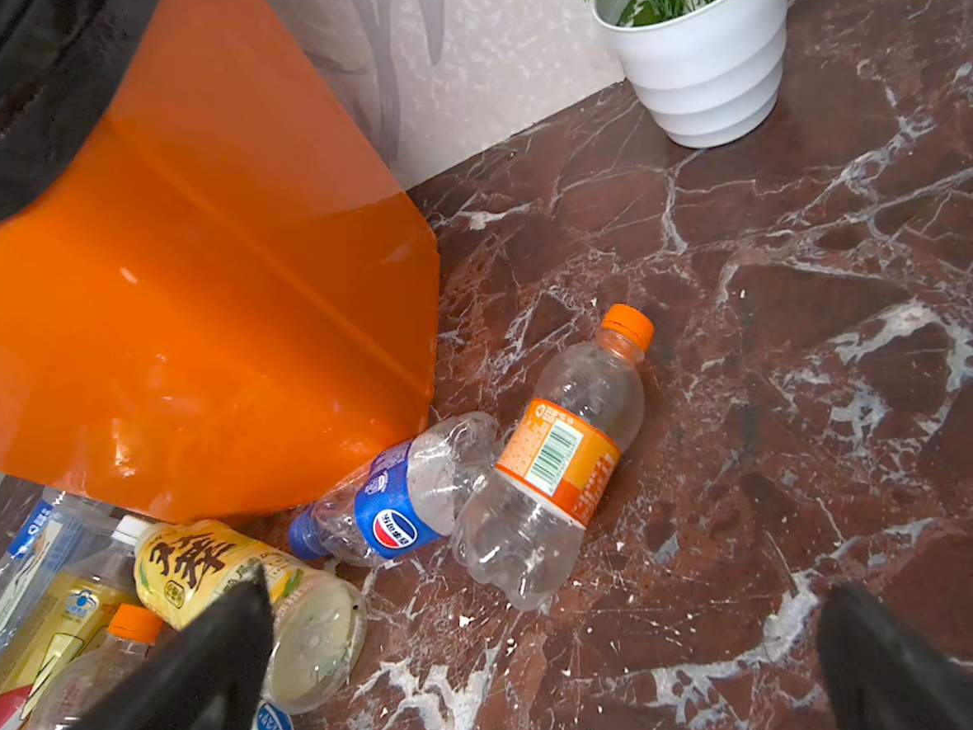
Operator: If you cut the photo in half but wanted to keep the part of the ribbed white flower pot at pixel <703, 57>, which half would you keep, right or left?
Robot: right
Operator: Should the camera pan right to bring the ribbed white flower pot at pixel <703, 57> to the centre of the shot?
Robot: yes
